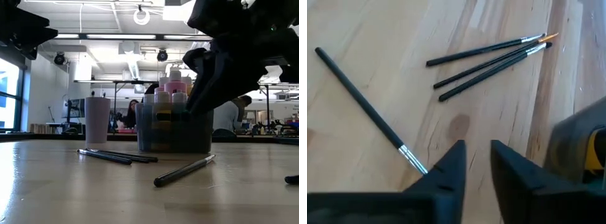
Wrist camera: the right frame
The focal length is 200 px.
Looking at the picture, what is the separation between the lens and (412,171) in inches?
5.99

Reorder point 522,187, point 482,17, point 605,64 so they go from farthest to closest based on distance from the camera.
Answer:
point 605,64 > point 482,17 > point 522,187

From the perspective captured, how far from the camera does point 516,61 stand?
0.20m

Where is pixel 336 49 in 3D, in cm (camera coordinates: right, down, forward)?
(-9.8, -5.1, 16.8)

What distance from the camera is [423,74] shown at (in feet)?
0.58

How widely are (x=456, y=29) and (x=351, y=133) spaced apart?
0.13 metres

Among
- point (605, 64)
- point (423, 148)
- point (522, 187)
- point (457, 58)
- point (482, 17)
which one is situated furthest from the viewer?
point (605, 64)

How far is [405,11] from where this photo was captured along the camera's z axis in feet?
0.64

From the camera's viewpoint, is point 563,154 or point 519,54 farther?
point 519,54

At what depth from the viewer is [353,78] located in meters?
0.16

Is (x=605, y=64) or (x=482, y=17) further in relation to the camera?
(x=605, y=64)

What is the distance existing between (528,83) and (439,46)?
94 mm

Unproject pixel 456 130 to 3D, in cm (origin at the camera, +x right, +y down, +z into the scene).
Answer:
(0.0, 1.5, 17.0)

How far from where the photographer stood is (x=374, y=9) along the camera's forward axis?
0.19 m

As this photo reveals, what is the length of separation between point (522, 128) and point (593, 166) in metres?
0.07

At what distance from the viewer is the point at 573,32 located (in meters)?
0.24

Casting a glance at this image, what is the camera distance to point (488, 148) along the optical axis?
171 millimetres

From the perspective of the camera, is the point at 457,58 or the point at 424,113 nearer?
the point at 424,113

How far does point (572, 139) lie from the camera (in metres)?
0.16

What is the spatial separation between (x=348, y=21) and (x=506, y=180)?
0.18m

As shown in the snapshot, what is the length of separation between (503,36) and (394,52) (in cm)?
11.4

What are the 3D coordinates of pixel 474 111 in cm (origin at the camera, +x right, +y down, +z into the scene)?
(1.6, -0.1, 17.9)

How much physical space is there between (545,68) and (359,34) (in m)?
0.18
